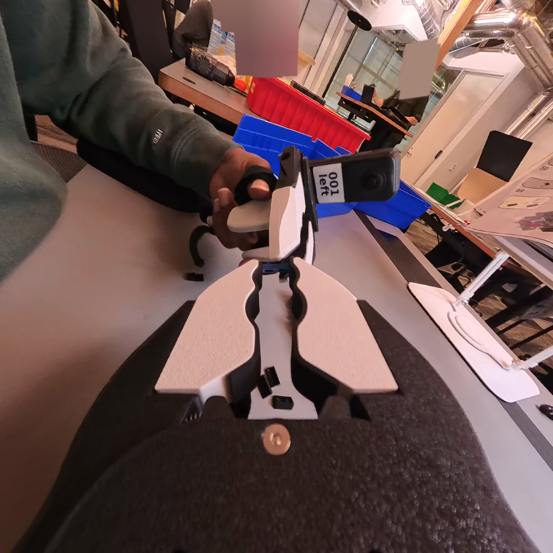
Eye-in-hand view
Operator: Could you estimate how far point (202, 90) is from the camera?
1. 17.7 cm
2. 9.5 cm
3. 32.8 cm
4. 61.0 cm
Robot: 4
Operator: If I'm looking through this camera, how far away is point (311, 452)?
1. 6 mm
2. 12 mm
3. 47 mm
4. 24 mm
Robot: 3
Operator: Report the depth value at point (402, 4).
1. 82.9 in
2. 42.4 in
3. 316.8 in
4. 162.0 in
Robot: 4
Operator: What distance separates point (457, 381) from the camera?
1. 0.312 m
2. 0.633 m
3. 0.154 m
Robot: 1
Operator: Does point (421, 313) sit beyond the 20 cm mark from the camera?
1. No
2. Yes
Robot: 2
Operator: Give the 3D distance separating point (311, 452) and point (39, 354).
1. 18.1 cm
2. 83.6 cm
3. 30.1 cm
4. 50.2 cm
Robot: 1
